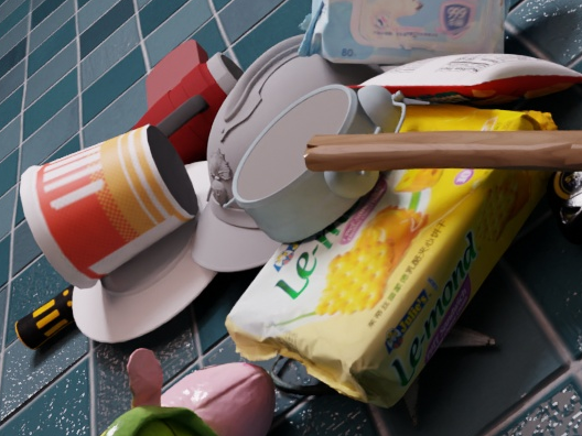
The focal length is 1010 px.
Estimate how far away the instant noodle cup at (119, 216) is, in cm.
93.0
